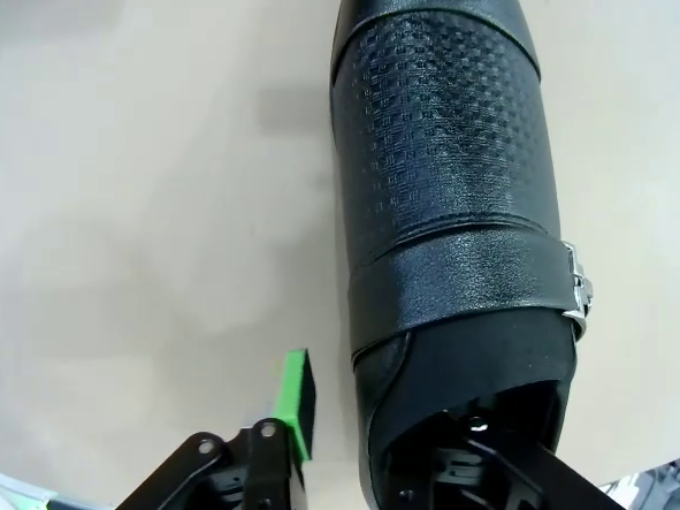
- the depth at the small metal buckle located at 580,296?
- 105 mm.
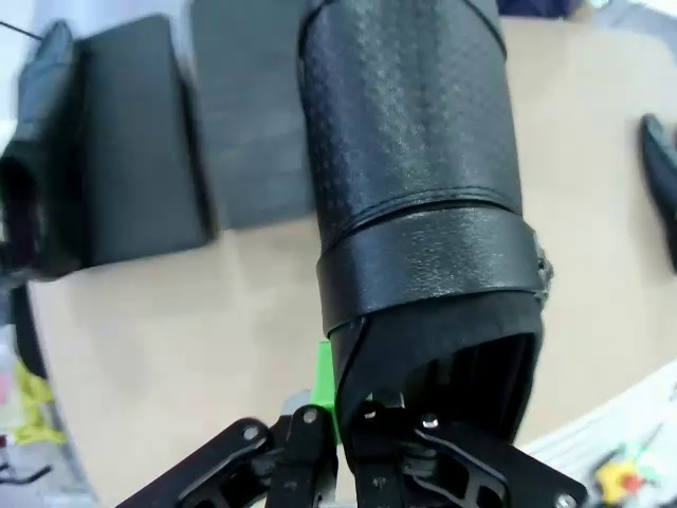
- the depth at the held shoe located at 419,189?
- 96 mm.
